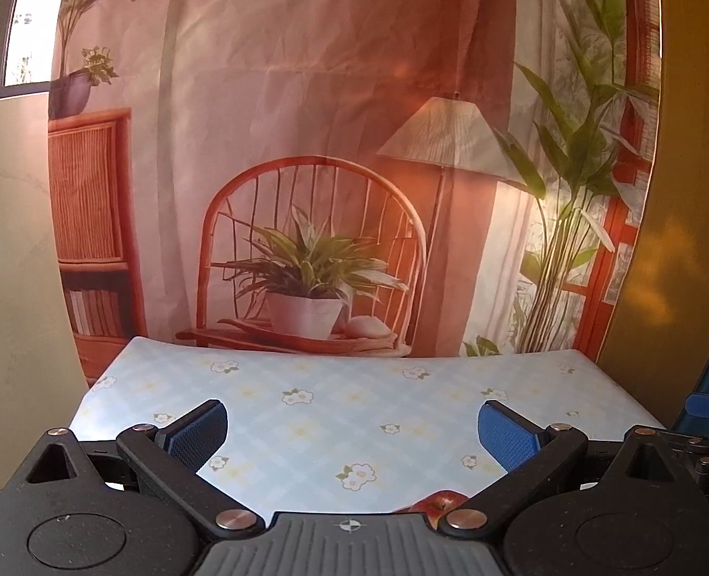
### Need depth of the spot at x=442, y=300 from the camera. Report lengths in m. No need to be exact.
0.75 m

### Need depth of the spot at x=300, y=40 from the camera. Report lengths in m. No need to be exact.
0.54 m

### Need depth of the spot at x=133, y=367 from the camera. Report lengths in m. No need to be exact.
0.55 m

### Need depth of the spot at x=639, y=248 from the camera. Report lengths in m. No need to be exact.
0.72 m

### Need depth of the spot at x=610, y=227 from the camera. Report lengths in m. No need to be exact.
0.71 m

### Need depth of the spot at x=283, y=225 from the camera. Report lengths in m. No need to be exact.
0.66 m

